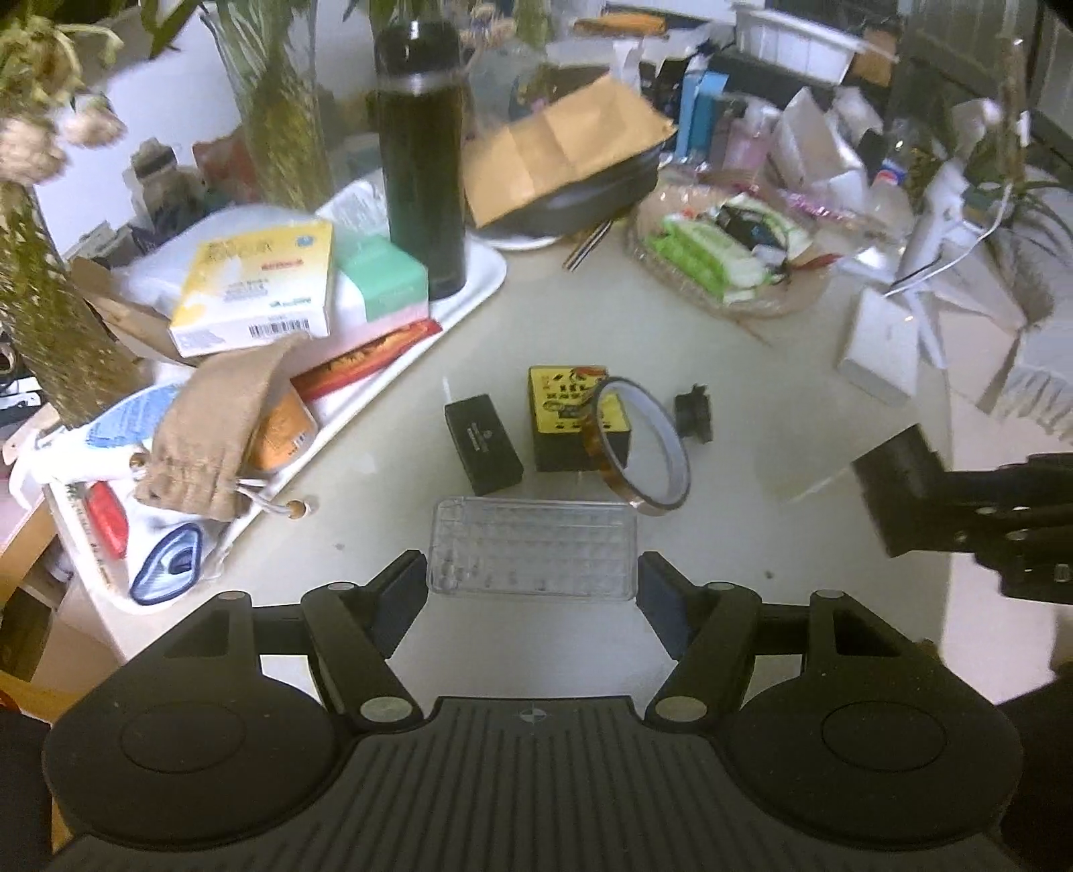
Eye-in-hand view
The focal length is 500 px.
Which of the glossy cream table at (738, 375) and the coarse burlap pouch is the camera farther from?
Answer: The glossy cream table
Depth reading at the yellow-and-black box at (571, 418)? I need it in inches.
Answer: 11.1 inches
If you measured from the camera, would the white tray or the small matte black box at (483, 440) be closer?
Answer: The small matte black box
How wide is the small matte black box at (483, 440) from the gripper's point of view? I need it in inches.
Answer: 1.3 inches
